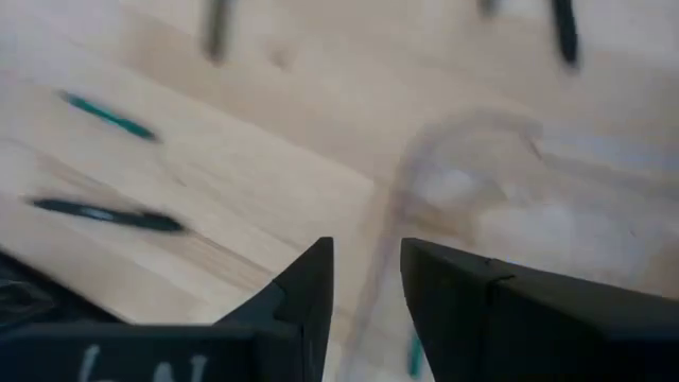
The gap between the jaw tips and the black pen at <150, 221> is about 23 cm.
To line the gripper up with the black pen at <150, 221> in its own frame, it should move 16 cm left and 6 cm down.
